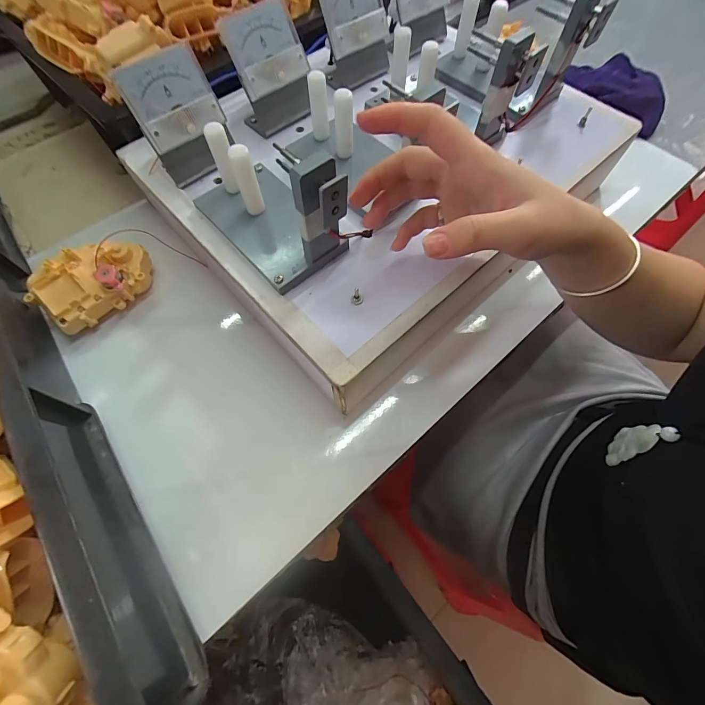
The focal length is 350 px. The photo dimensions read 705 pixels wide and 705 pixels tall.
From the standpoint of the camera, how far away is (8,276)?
324 mm

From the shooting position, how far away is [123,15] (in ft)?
1.13

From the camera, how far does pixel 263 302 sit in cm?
25.9

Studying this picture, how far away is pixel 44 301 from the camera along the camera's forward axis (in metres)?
0.31

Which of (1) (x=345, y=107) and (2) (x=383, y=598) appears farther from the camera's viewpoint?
(2) (x=383, y=598)

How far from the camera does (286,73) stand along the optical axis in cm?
31.2

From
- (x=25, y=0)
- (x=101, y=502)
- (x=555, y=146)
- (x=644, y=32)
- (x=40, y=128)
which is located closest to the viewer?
(x=101, y=502)

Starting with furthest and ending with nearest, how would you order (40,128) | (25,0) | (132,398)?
(40,128)
(25,0)
(132,398)

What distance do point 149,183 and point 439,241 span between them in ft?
0.89

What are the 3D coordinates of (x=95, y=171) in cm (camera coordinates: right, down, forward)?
(-31.2, -21.9, 42.1)

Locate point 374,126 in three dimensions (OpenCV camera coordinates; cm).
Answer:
(1.2, -12.6, 19.4)

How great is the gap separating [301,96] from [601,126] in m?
0.29

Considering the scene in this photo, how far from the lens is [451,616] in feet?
2.88

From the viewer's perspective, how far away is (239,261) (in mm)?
275

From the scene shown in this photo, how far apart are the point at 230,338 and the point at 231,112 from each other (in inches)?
9.00

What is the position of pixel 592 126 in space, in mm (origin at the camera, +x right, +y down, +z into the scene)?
(236, -221, 342)

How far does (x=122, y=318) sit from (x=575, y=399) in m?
0.51

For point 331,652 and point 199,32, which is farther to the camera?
point 331,652

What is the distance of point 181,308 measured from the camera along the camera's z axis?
33.5 centimetres

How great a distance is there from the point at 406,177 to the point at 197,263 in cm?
22.3

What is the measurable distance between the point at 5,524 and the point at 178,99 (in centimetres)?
31.0

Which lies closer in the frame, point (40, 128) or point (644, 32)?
point (40, 128)

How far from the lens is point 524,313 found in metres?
0.34
